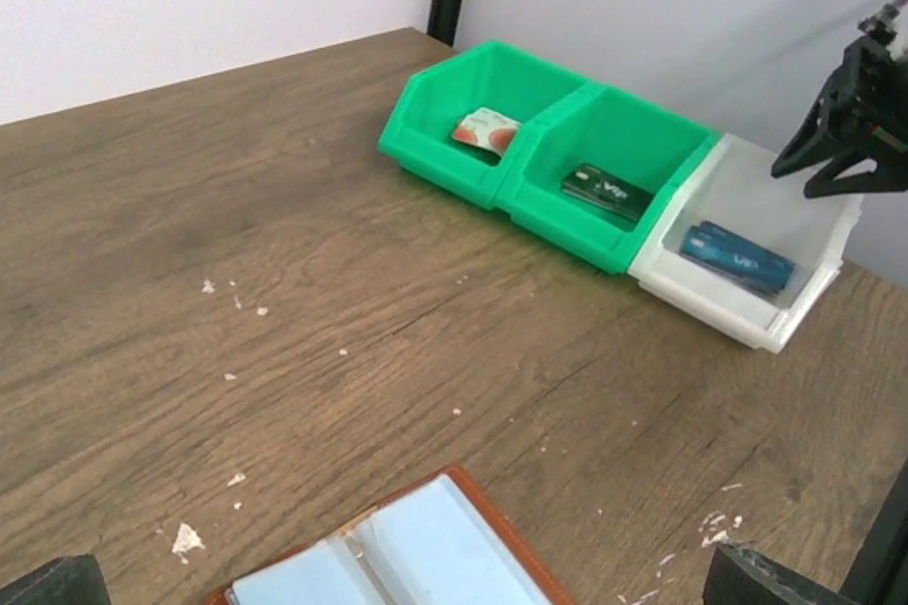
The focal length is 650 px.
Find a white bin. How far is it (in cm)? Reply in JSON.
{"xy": [734, 193], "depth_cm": 57.6}
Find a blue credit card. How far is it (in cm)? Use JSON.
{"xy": [755, 267], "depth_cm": 55.5}
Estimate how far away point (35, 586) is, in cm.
7.9
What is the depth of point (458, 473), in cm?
37.1
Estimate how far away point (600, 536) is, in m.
0.36
